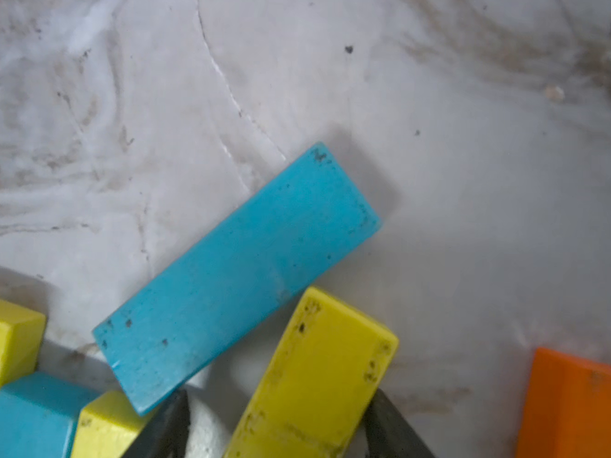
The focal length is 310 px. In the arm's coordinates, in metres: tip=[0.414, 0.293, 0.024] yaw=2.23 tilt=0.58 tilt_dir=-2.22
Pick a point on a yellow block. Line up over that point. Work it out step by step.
Yellow block: at (309, 388)
Going straight down, the gripper lands at: (279, 408)
Gap right in the image ≈ 0.011 m
Gap up in the image ≈ 0.011 m
Image right, in the arm's axes = (cos(yaw), sin(yaw)) = (cos(2.23), sin(2.23)) = (-0.612, 0.790)
Image up, in the arm's axes = (-sin(yaw), cos(yaw)) = (-0.790, -0.612)
Move = gap right × image right + gap up × image up = 0.011 × (-0.612, 0.790) + 0.011 × (-0.790, -0.612) = (-0.015, 0.002) m
Goal = tip + move = (0.414, 0.293) + (-0.015, 0.002) = (0.399, 0.295) m
Length of the move = √((-0.015)² + 0.002²) = 0.015 m
Already lined up (within 0.02 m)? 0.015 < 0.02, so yes
